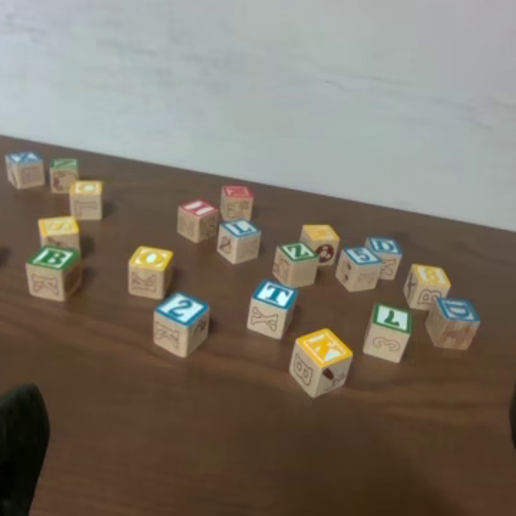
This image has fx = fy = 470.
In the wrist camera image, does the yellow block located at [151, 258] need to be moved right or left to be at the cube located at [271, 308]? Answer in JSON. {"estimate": "right"}
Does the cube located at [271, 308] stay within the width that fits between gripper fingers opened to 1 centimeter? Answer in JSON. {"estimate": false}
